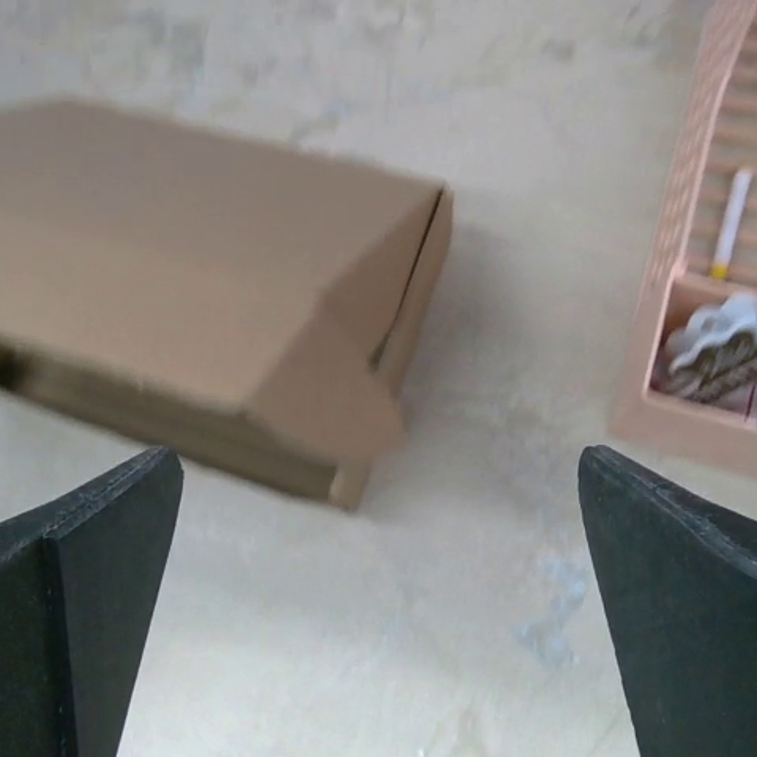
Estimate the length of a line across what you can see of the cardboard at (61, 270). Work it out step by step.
True size: about 18.9 cm
Edge pixels: (29, 399), (103, 106)
Apparent size = sqrt((103 - 29)^2 + (399 - 106)^2) = 302 px
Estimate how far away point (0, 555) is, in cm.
8.6
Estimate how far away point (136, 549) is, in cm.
12.2
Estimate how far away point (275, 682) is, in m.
0.38
